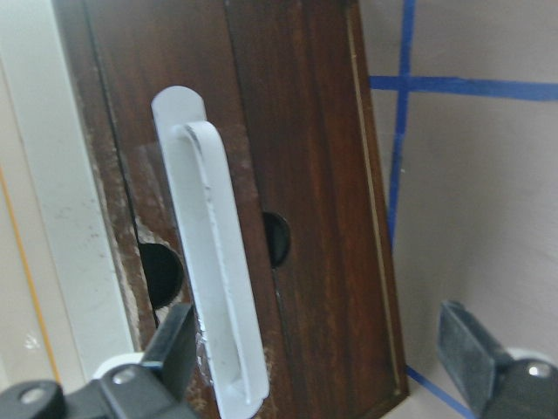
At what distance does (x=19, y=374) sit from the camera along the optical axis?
7.79 inches

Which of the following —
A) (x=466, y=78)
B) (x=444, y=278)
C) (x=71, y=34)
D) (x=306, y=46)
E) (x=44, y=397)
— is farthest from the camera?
(x=444, y=278)

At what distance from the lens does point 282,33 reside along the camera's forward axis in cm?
26.6

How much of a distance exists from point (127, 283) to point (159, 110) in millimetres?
94

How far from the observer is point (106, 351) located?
8.58 inches

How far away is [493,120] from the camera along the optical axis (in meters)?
0.24

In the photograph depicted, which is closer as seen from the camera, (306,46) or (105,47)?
(105,47)

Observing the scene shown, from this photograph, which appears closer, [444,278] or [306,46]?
[306,46]

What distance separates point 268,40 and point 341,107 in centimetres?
7.2

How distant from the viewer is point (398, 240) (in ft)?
1.06

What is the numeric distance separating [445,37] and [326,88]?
82 mm

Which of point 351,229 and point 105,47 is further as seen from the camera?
point 351,229

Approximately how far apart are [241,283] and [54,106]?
0.421 feet

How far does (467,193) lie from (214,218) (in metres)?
0.17

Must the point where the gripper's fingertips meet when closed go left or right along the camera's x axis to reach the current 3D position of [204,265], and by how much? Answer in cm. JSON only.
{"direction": "left", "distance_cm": 5.8}

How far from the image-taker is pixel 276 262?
271 mm

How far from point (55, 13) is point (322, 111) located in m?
0.17

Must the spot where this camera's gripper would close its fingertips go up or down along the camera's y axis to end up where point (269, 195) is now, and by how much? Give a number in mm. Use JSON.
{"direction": "up", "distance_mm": 47}

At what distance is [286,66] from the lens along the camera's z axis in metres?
0.27

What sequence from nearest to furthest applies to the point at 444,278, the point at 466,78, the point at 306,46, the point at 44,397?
1. the point at 44,397
2. the point at 466,78
3. the point at 306,46
4. the point at 444,278

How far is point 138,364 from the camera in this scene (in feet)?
0.35

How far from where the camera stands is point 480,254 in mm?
269

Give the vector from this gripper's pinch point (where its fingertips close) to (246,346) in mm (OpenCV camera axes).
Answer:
(-33, 36, 60)

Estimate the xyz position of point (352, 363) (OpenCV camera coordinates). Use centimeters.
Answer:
(5.1, 11.9, 31.3)

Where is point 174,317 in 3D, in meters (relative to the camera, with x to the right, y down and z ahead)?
(-0.035, 0.035, 0.130)

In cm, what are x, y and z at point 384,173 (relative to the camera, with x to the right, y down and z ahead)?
(7.7, -2.7, 31.8)

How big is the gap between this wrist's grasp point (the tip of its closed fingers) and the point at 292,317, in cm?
12.6
